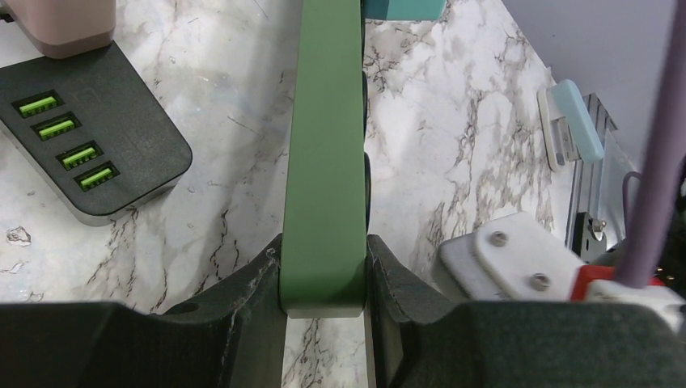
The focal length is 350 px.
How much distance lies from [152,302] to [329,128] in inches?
4.59

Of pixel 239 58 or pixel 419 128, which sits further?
pixel 419 128

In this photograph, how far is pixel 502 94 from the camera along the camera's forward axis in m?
0.385

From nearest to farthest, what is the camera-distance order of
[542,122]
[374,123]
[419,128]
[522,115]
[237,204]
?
[237,204]
[374,123]
[419,128]
[522,115]
[542,122]

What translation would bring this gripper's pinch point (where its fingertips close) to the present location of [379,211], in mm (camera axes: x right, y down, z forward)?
(31, -9, 104)

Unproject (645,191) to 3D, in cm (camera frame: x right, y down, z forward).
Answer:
(7.5, -0.2, 8.7)

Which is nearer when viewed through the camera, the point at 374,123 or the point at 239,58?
the point at 239,58

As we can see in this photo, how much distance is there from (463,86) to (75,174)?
0.319 metres

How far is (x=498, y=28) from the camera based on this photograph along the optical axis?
404 mm

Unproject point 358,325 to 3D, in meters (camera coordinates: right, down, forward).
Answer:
(0.008, 0.082, 0.226)

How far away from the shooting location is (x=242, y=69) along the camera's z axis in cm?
20.7

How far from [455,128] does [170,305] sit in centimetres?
26.9

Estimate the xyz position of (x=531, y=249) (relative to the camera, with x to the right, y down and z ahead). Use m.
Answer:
(0.065, 0.018, 0.122)

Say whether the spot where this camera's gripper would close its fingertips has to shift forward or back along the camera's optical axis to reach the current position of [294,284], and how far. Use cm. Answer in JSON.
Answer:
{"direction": "back", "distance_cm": 3.8}

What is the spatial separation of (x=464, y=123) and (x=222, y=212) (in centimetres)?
24.4

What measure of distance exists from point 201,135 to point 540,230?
167 millimetres

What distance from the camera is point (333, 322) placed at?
0.216m

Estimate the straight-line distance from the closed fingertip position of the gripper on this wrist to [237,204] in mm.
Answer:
70

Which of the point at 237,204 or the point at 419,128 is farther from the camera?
the point at 419,128

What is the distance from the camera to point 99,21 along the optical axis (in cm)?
12.5

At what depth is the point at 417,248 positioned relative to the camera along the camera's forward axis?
0.883ft

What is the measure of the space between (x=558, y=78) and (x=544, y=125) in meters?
0.163

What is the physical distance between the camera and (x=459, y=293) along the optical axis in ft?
0.398

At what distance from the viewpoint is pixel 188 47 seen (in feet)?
0.625

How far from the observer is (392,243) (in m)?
0.256

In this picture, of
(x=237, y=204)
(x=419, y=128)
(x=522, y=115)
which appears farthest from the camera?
(x=522, y=115)

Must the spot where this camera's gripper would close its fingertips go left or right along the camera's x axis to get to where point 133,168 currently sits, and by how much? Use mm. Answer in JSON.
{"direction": "left", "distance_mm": 78}
